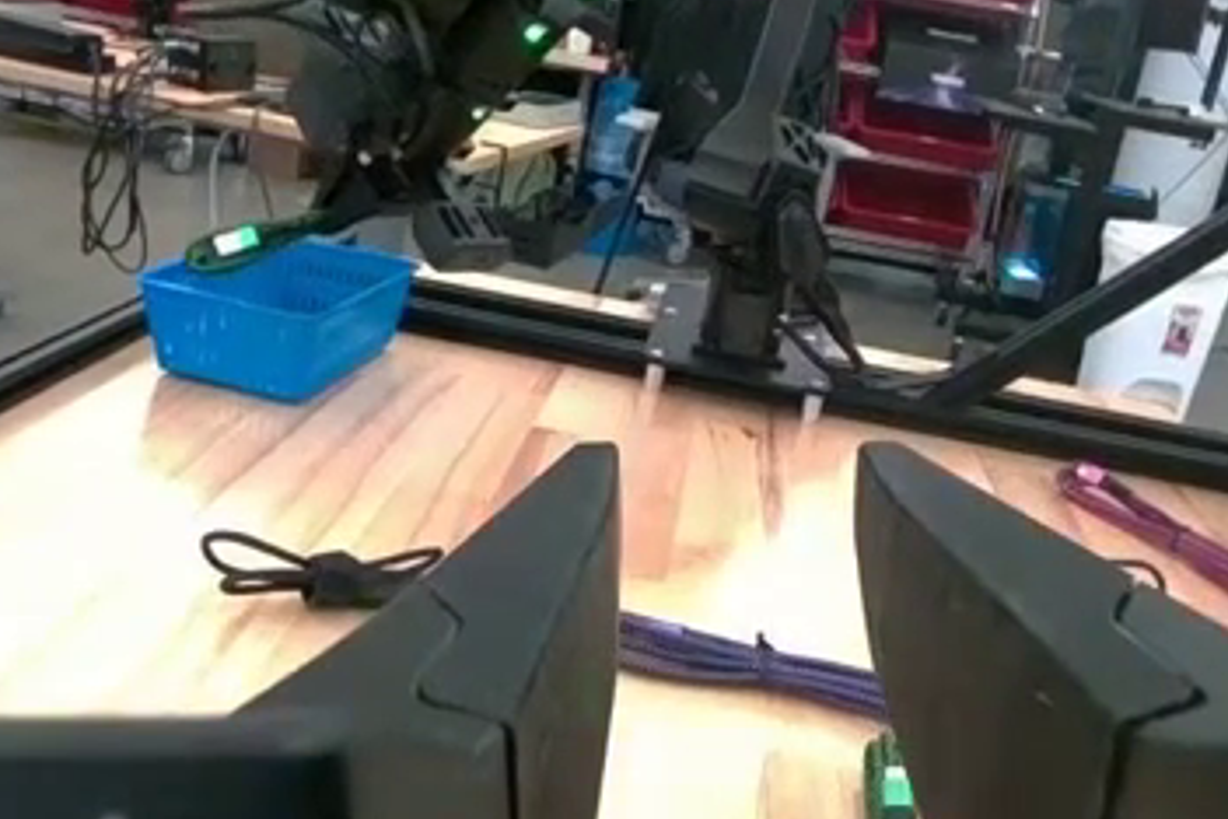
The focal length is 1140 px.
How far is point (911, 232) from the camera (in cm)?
399.7
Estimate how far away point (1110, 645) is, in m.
0.07
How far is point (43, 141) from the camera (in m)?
4.59
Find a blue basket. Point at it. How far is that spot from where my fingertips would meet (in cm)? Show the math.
Where the fingertips would meet: at (747, 502), depth ≈ 11.0 cm
Blue basket: at (271, 327), depth ≈ 60.9 cm
Forward = object depth − fingertip depth = 60.9 − 11.0 = 49.9 cm
Right of the fingertips ≈ -21.0 cm
Down from the fingertips ≈ -0.7 cm
Total distance = √(forward² + right² + down²) = √(49.9² + (-21.0)² + (-0.7)²) = 54.1 cm
